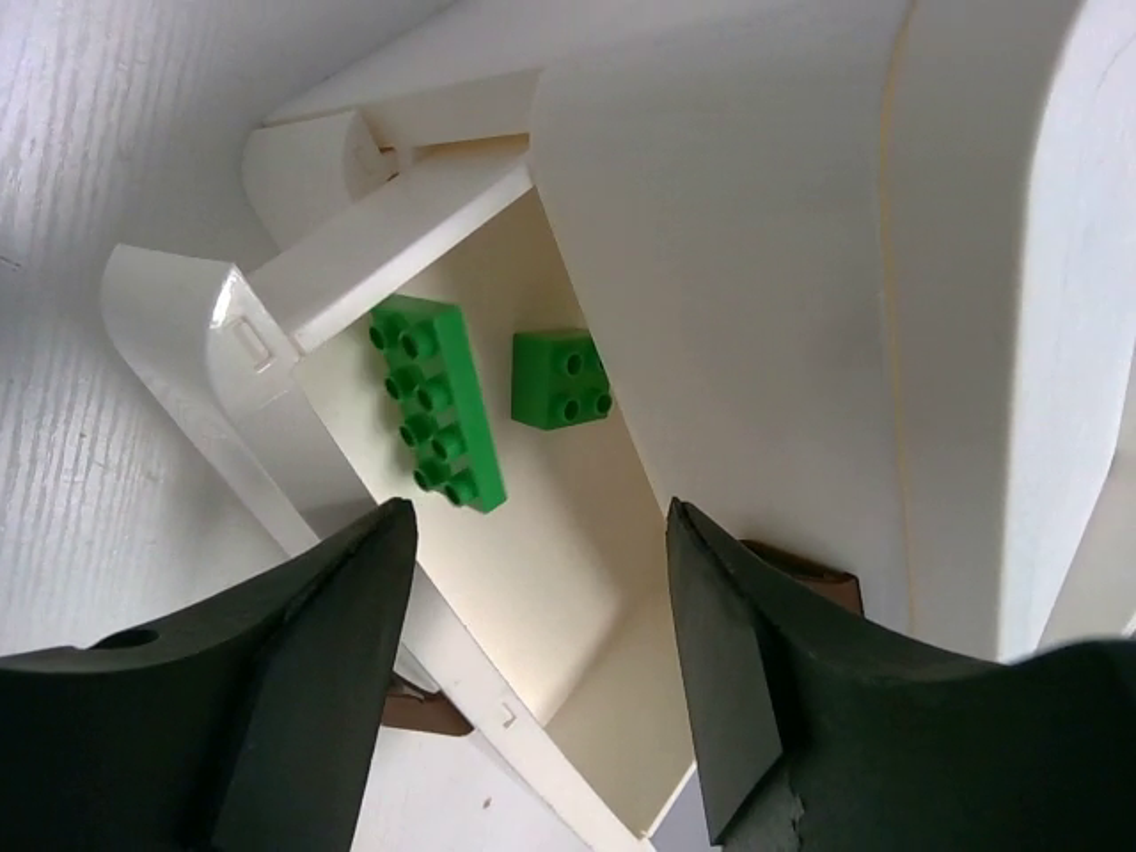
> what length is the small green lego at (x=419, y=336)
approx. 6.8 centimetres
